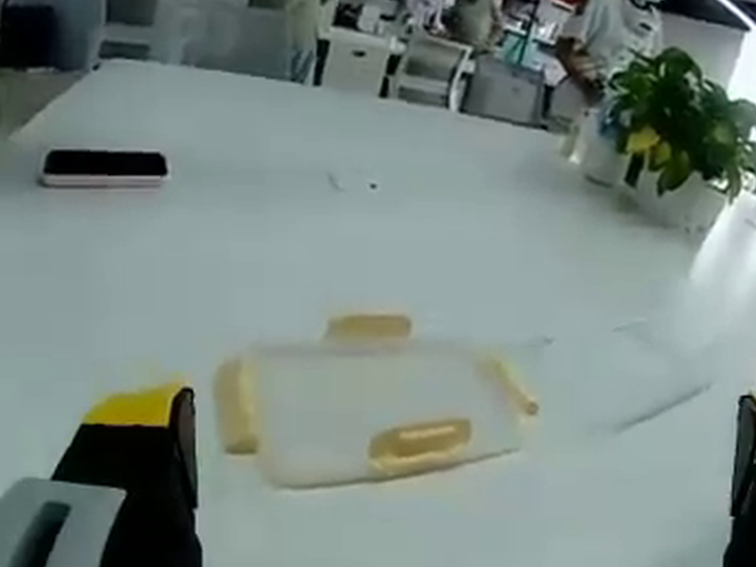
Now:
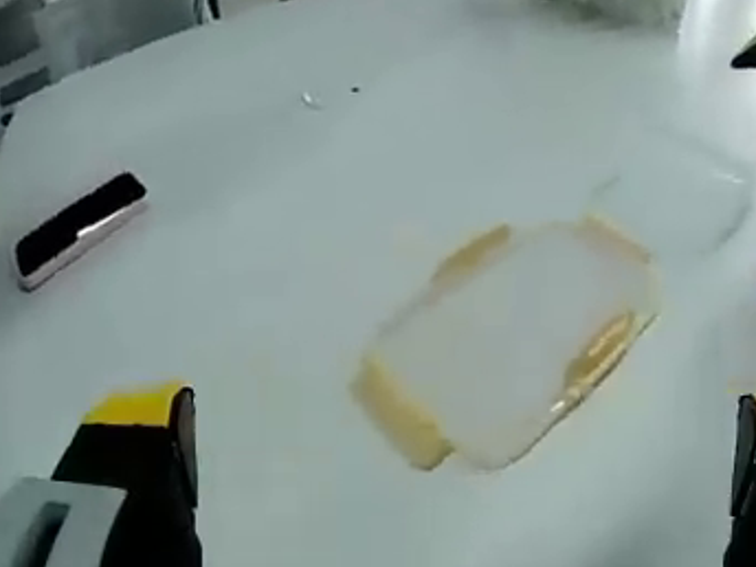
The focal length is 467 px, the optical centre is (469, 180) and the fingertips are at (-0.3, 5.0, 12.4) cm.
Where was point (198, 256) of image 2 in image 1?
[176, 236]
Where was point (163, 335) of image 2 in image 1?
[114, 276]
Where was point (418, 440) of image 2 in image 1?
[233, 426]
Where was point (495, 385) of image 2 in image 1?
[322, 429]
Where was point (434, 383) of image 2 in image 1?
[276, 401]
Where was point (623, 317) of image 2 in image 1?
[456, 422]
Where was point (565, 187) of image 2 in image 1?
[495, 328]
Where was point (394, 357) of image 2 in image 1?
[259, 370]
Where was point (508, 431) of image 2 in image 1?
[306, 464]
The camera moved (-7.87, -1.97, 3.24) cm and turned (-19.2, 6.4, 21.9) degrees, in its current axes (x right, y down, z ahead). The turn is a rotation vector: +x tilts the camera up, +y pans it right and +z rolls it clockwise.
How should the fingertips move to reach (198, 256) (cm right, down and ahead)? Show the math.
Match in image 1: (176, 236)
Lens distortion: too large to triangulate
Estimated depth ≈ 30.1 cm
Right of the camera ≈ -20.0 cm
Down from the camera ≈ 5.6 cm
From the fingertips = (right, down, depth) − fingertips = (-20.0, 5.6, 30.1) − (-0.3, 5.0, 12.4) = (-19.7, 0.6, 17.7) cm
Would the fingertips close on that exact spot? no
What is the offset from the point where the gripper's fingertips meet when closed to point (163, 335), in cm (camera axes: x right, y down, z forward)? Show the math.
Match in image 1: (114, 276)
Lens distortion: too large to triangulate
Estimated depth ≈ 24.0 cm
Right of the camera ≈ -19.6 cm
Down from the camera ≈ 9.9 cm
From the fingertips = (right, down, depth) − fingertips = (-19.6, 9.9, 24.0) − (-0.3, 5.0, 12.4) = (-19.3, 4.9, 11.6) cm
Would the fingertips close on that exact spot? no
